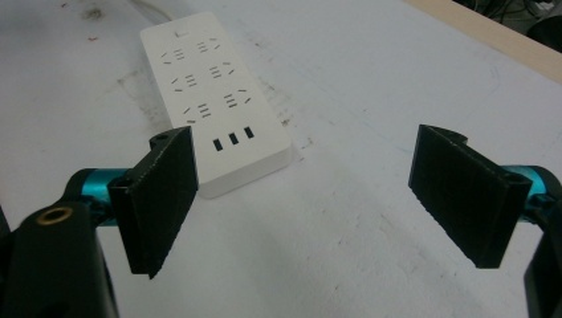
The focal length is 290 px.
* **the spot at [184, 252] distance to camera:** 22 centimetres.
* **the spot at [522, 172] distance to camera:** 8 centimetres.
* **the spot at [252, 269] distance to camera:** 21 centimetres.
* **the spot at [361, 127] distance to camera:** 28 centimetres.
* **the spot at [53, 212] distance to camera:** 7 centimetres.
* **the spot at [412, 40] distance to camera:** 35 centimetres.
